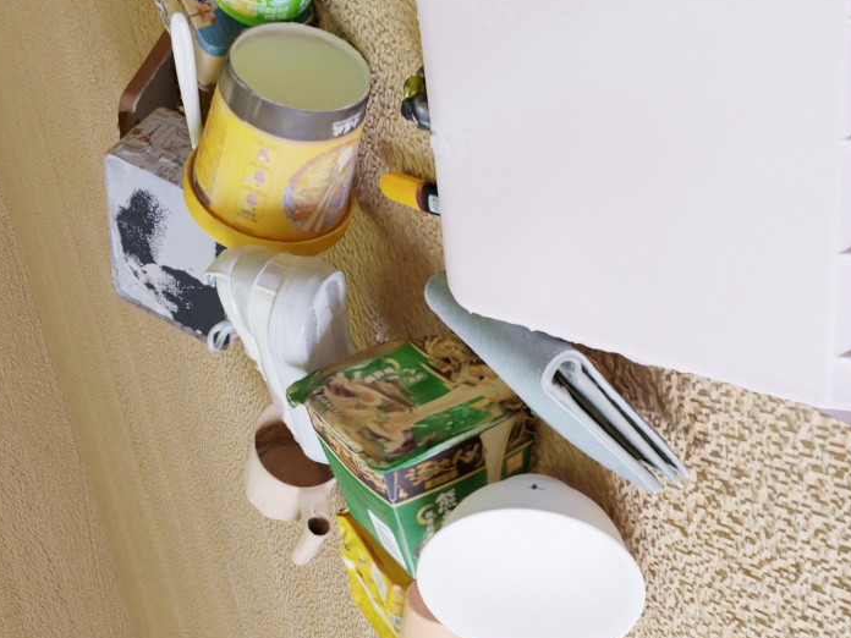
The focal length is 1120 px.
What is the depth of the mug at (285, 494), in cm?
96.2
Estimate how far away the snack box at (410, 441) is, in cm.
67.8
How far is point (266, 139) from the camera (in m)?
0.675
